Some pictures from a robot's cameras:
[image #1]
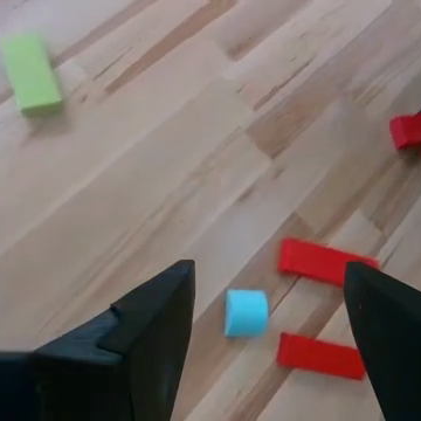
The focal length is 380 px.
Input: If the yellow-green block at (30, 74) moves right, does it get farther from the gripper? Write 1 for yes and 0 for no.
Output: 0
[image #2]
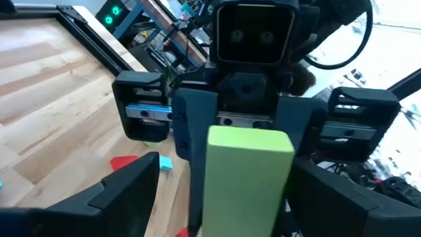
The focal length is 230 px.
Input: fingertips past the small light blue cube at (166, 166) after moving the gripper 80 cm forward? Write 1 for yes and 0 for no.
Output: 1
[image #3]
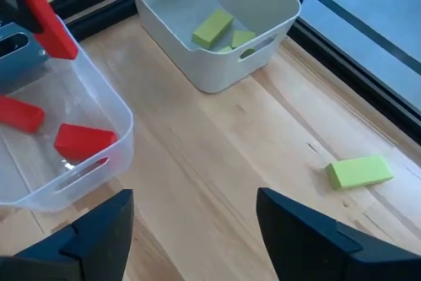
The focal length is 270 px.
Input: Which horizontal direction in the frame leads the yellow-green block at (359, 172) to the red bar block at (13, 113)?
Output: left
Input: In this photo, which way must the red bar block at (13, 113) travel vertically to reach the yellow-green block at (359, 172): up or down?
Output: down
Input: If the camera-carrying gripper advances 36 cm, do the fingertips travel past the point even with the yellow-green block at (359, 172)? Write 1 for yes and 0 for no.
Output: 1
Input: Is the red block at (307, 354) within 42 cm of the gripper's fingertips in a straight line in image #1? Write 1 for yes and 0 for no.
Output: 1
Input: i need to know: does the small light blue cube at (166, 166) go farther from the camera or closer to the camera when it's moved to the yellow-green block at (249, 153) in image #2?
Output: closer
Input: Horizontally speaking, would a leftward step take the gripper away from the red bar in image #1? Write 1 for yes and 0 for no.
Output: 1
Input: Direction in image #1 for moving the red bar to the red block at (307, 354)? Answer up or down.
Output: down
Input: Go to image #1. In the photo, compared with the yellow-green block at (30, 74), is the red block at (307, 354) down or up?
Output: down
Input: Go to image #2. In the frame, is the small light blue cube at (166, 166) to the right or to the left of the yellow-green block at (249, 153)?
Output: left
